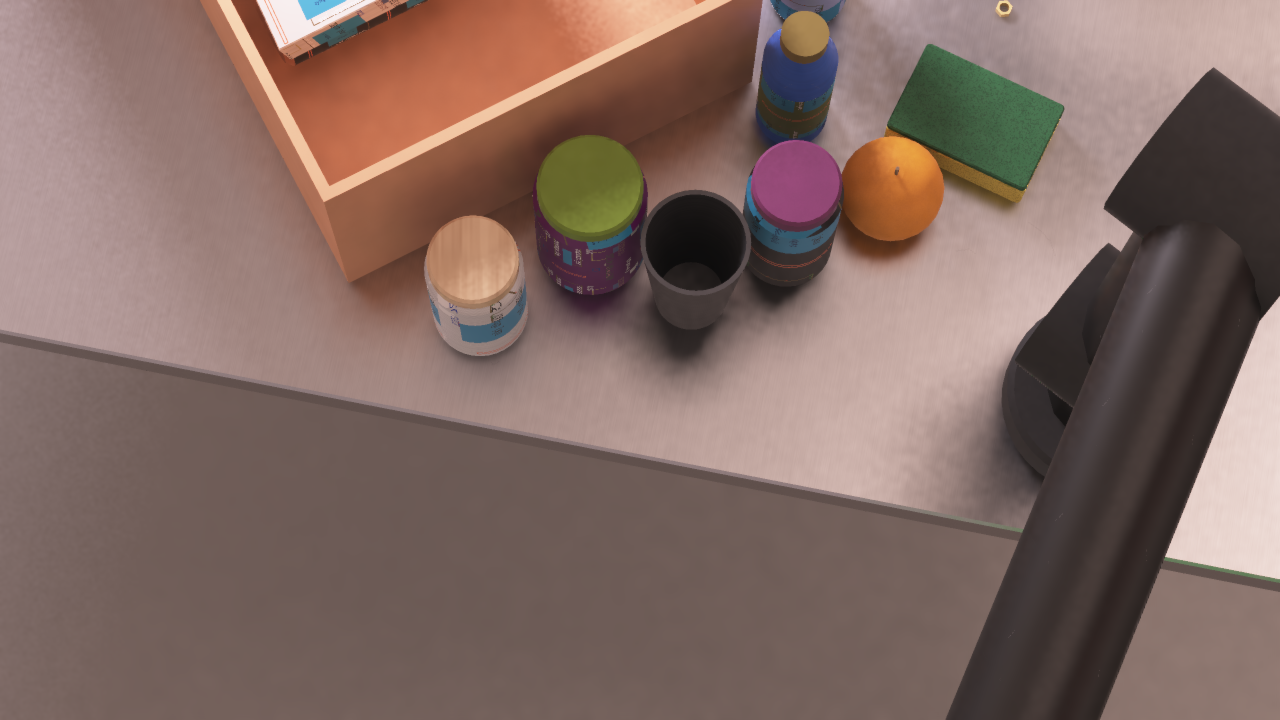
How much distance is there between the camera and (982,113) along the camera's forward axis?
1897 mm

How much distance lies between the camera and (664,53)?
1.795 meters

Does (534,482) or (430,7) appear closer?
(430,7)

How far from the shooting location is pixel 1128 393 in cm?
146.7

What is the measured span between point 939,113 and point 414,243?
35.3cm

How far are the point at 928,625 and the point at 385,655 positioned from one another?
49.9 cm

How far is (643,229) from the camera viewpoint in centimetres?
178.8

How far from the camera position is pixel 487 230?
5.839 feet

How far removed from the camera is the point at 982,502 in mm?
1862

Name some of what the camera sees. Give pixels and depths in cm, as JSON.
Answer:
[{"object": "jar", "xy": [476, 285], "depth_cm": 177.1}]

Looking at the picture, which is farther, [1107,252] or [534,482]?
[534,482]

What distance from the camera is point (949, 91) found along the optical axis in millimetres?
1901

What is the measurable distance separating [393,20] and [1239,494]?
638 mm

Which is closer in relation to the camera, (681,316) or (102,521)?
(681,316)

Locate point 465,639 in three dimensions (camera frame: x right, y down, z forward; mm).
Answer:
(-160, 256, 2659)

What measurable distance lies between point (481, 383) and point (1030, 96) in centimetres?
40.5

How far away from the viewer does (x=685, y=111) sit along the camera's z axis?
75.67 inches

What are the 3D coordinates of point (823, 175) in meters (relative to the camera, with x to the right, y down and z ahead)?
(0.113, -0.113, 1.782)
